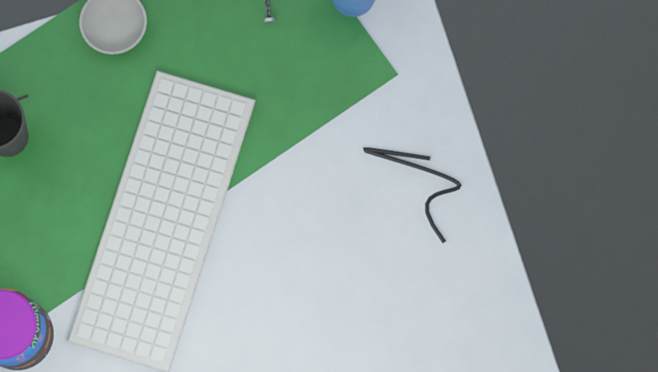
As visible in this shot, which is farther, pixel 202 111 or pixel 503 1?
pixel 503 1

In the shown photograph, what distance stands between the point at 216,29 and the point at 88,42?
0.164 metres

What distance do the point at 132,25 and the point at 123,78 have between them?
69mm

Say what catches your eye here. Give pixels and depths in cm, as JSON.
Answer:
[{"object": "keyboard", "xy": [161, 222], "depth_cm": 221.9}]

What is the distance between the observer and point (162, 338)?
219.0 cm

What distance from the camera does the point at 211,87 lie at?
2.251 metres

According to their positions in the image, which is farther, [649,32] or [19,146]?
[649,32]

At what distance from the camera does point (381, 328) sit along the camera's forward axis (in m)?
2.214

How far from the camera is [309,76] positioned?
7.443 feet

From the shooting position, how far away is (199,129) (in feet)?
7.342

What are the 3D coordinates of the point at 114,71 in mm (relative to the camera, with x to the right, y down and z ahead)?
(-272, -145, 2268)

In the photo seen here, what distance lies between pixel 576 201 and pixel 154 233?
110.6 cm

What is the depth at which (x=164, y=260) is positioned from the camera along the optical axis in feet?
7.253

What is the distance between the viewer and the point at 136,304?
2.197m

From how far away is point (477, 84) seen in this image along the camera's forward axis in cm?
314.7

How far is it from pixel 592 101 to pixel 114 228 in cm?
119.7

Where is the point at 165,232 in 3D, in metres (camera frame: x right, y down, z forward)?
(-0.202, 0.057, 2.214)
